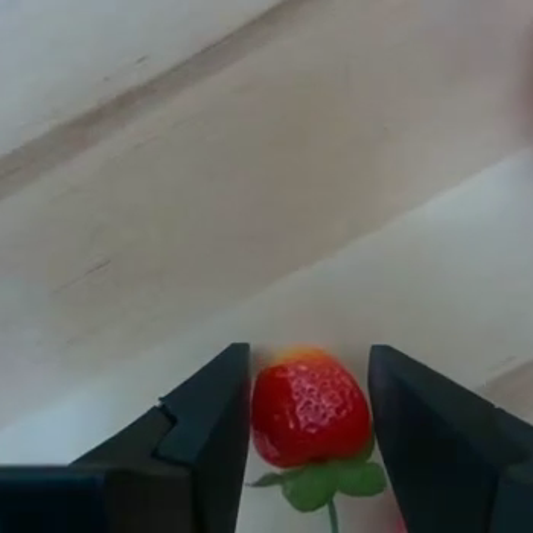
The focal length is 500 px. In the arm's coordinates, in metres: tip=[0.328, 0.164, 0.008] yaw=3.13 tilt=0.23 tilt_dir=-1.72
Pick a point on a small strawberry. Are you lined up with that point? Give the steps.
Small strawberry: at (306, 410)
Going straight down, the gripper lands at: (311, 364)
Error right in the picture: about -0.002 m
Error up in the picture: about -0.006 m
Picture right, in the arm's axes = (cos(yaw), sin(yaw)) = (cos(3.13), sin(3.13)) = (-1.000, 0.012)
Picture up, in the arm's axes = (-sin(yaw), cos(yaw)) = (-0.012, -1.000)
Move = error right * picture right + error up * picture up = -0.002 * (-1.000, 0.012) + (-0.006) * (-0.012, -1.000) = (0.002, 0.006) m
Goal = tip + move = (0.328, 0.164) + (0.002, 0.006) = (0.330, 0.170) m
Length of the move = sqrt(0.002^2 + 0.006^2) = 0.006 m
Lined up (within 0.02 m)? 0.006 < 0.02, so yes
